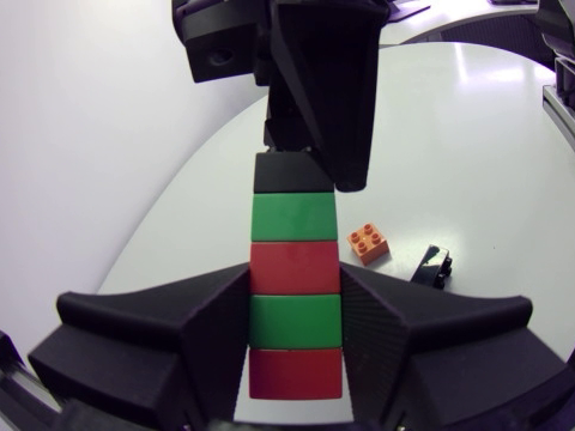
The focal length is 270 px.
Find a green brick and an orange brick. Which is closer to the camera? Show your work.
Green brick: pixel (296, 319), depth ≈ 9.0 cm
Orange brick: pixel (368, 241), depth ≈ 26.2 cm
Compare the depths: 9.0 < 26.2
Answer: green brick
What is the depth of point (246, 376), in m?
0.225
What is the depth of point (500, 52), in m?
0.440
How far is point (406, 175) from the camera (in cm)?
32.6
